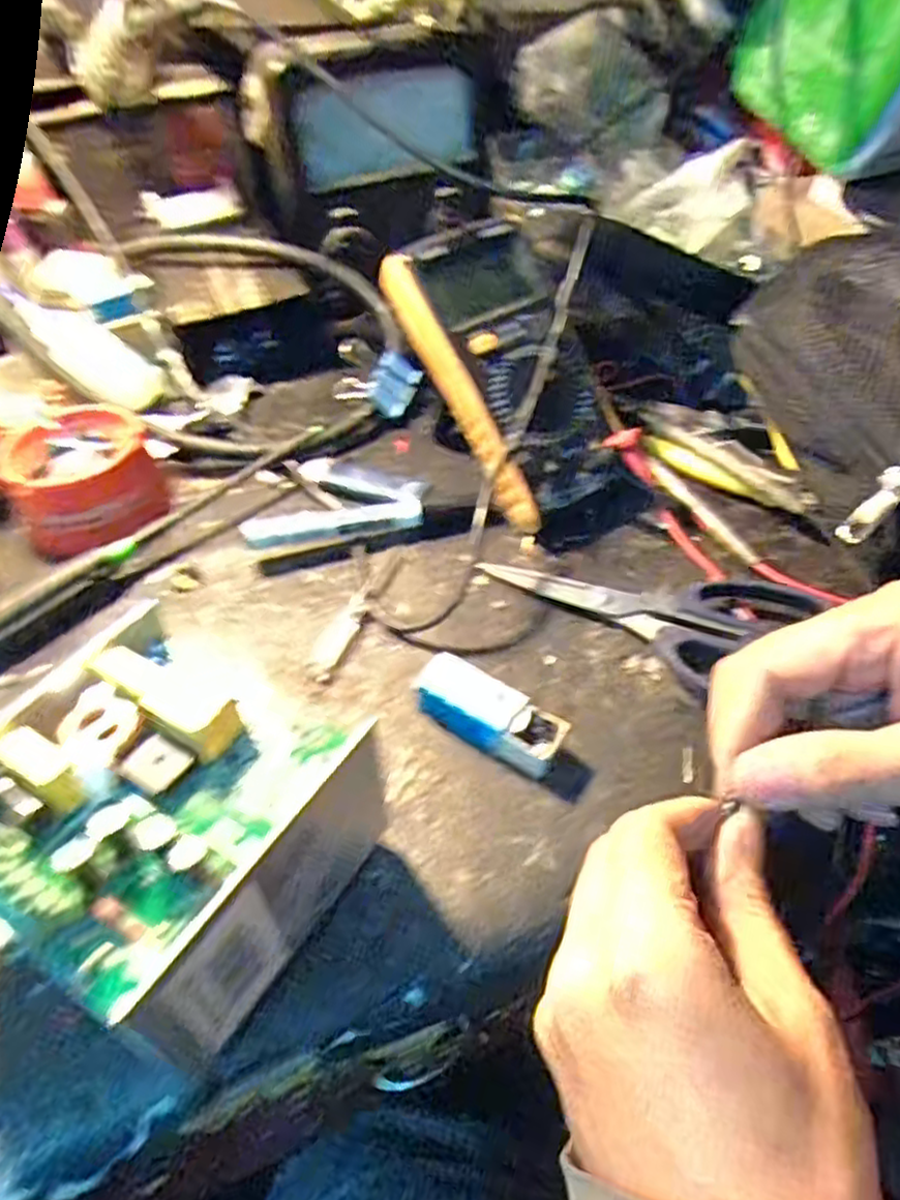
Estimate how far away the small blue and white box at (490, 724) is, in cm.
33.5
